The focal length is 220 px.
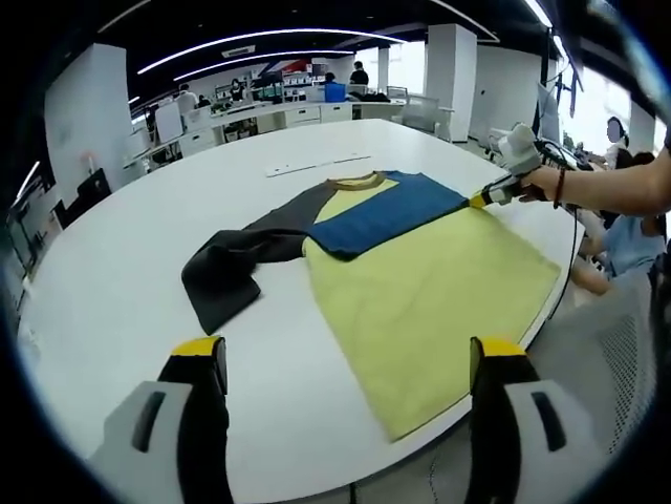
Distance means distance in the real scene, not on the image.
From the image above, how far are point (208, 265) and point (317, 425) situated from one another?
0.228 metres

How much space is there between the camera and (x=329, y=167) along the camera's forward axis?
0.536 meters

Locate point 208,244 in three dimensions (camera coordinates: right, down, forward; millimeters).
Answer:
(-209, -6, 292)

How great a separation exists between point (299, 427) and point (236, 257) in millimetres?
216

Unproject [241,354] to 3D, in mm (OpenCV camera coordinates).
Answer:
(-106, 108, 190)

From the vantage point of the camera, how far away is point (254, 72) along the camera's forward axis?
424.9cm

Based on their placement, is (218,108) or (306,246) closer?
(306,246)

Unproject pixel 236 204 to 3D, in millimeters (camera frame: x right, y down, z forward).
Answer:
(-225, -90, 412)

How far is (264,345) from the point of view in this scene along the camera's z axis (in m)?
0.199

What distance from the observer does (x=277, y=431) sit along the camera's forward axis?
0.443ft

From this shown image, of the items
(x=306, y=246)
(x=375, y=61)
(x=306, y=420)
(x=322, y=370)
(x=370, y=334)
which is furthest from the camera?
(x=375, y=61)

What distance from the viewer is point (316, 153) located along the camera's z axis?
2.032ft

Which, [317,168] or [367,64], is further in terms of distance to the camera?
[367,64]

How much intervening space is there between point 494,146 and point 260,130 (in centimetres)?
437.8

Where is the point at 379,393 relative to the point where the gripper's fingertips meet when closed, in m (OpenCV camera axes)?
(0.032, 0.078, 0.040)

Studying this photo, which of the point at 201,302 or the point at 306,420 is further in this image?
the point at 201,302

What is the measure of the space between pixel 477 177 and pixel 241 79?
6.540m

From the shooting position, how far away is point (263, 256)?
29.3cm

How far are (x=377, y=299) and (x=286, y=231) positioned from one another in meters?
0.166

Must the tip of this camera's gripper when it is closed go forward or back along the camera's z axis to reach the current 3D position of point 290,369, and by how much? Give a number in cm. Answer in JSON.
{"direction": "forward", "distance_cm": 5.8}

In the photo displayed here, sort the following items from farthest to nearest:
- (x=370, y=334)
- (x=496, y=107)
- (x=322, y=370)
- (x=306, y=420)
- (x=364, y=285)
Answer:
(x=496, y=107) > (x=364, y=285) > (x=370, y=334) > (x=322, y=370) > (x=306, y=420)

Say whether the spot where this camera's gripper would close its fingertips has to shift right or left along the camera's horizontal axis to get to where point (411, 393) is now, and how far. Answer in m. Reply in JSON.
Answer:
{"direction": "right", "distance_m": 0.062}

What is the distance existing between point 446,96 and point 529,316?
4832 millimetres

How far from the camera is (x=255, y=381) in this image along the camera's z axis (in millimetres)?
170

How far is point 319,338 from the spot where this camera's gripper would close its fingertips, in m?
0.096

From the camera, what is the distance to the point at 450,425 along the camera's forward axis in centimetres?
13.2

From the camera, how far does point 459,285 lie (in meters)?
0.252
